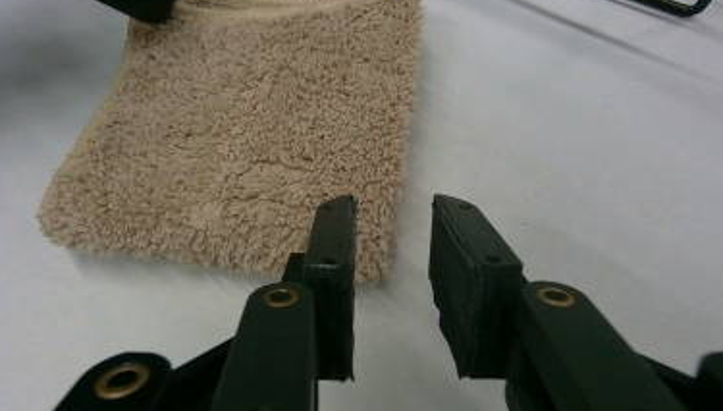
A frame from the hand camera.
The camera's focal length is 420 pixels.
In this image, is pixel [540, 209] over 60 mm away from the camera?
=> yes
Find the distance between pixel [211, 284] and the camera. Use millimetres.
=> 140 mm
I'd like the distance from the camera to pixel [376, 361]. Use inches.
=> 5.0 in
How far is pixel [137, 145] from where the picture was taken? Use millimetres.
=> 167 mm
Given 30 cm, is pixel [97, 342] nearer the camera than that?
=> yes
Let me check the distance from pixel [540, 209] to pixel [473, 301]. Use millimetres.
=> 81 mm
